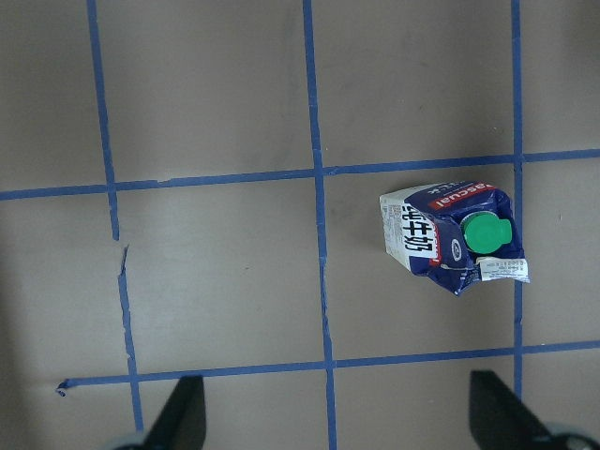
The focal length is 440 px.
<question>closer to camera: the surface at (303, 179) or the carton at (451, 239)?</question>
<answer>carton at (451, 239)</answer>
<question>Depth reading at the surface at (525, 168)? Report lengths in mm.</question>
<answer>514</answer>
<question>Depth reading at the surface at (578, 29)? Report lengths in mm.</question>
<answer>494</answer>
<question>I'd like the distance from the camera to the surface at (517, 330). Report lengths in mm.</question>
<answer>542</answer>
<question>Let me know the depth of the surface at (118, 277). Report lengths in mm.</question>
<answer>525</answer>
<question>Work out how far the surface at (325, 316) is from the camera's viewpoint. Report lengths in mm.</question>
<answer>536</answer>
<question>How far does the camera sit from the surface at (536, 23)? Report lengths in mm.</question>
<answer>492</answer>
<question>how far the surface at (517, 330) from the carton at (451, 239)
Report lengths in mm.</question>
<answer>271</answer>
